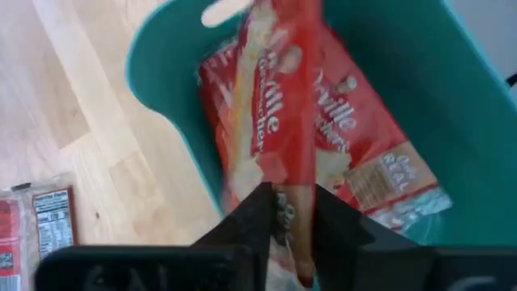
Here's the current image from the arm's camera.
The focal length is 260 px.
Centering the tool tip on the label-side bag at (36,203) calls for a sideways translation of 26.3 cm left.
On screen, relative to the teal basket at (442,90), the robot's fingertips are lower.
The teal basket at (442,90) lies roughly 13.0 cm from the fingertips.
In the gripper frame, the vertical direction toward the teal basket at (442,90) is up.
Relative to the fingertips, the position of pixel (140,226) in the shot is lower.
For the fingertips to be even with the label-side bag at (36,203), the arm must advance 15.7 cm.
